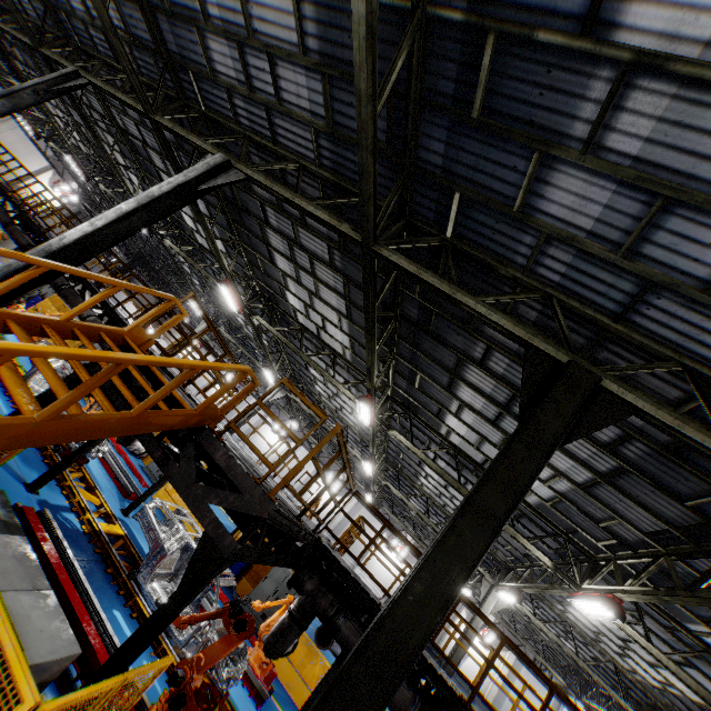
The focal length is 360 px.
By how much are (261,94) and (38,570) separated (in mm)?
8509

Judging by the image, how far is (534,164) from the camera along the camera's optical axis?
4.44 m

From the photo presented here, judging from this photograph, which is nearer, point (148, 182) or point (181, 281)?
point (148, 182)

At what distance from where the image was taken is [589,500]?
850 cm

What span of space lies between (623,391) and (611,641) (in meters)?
15.0

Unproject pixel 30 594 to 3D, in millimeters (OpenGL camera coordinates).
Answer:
(-2996, -2207, -3277)

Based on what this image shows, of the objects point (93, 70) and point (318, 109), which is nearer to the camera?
point (318, 109)

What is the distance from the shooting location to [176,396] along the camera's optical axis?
5145 millimetres

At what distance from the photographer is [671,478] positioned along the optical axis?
20.6 feet

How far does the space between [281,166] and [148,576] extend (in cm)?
1015

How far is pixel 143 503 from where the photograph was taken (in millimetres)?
14422

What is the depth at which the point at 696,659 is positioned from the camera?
9.87m

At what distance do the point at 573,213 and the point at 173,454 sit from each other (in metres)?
6.75

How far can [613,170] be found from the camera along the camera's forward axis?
154 inches

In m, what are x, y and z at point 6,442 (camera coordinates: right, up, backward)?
(-3.13, -0.78, -3.19)

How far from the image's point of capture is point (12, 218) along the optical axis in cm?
1420

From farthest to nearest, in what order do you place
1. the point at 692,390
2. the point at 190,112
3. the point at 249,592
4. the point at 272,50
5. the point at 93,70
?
the point at 249,592, the point at 93,70, the point at 190,112, the point at 272,50, the point at 692,390

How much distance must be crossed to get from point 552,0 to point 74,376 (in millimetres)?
7843

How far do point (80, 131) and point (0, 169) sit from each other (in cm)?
1691

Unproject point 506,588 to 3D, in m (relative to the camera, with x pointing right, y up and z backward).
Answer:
(6.28, -9.71, -14.84)

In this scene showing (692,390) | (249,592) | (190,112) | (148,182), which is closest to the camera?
(692,390)

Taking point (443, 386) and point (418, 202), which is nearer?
point (418, 202)

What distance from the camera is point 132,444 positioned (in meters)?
8.98
